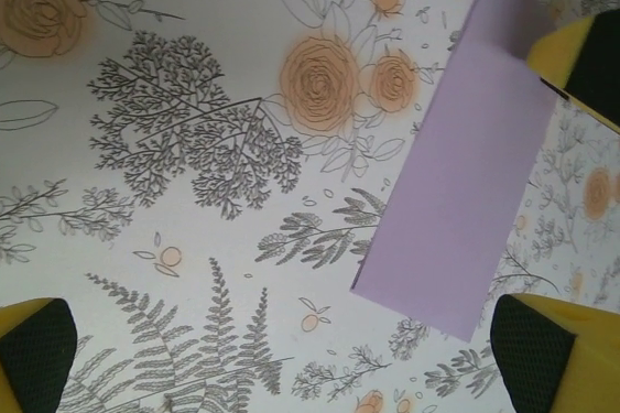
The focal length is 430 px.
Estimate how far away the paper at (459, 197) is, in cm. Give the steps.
Physical size ≈ 19.8 cm
Edges: (409, 317), (541, 6)
Apparent size = √((541 - 409)² + (317 - 6)²) = 338 px
Distance from the camera = focal length · physical size / apparent size = 430 · 19.8 / 338 = 25.2 cm
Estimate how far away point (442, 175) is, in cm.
22.4
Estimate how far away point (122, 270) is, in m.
0.147
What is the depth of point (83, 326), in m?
0.142
